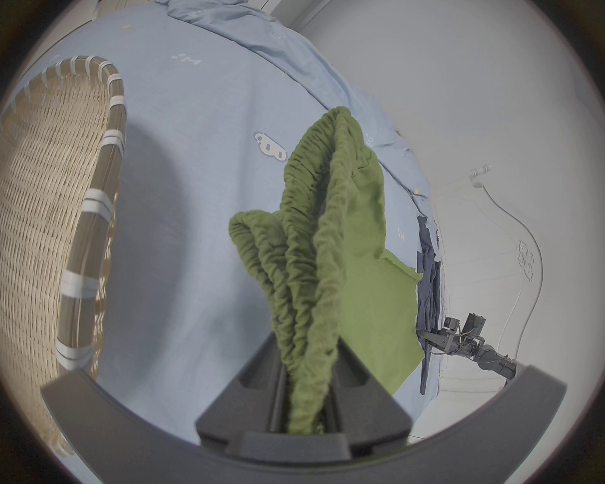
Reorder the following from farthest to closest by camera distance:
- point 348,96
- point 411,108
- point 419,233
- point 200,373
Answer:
1. point 411,108
2. point 419,233
3. point 348,96
4. point 200,373

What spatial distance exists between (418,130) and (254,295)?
179.2 cm

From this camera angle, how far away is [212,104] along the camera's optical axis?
15.2 centimetres

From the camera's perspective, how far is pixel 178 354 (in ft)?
0.294

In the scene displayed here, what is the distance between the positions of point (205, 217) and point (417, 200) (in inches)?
32.79

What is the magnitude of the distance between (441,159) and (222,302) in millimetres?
1796

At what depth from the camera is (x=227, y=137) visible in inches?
6.21

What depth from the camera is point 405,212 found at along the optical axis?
1.700 ft

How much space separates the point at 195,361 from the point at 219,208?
0.435 ft

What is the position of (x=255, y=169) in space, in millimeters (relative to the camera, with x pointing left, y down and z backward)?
(53, -83, -173)

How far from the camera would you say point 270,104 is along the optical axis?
216 millimetres

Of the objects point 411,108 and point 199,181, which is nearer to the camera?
point 199,181

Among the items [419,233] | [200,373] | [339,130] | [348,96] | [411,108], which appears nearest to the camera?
[339,130]

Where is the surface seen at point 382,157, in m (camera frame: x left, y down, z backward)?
(-0.259, -0.276, -0.460)

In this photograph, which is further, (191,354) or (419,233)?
(419,233)

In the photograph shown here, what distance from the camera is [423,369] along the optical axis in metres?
0.379

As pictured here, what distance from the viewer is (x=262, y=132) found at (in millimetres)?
192

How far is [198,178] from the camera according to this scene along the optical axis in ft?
0.429

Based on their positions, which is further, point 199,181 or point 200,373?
point 199,181

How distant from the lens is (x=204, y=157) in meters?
0.137

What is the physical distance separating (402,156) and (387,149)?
10.6cm

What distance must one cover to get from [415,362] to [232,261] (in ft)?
1.625

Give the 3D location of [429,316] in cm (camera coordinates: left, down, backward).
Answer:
(-44.5, 26.3, -45.1)
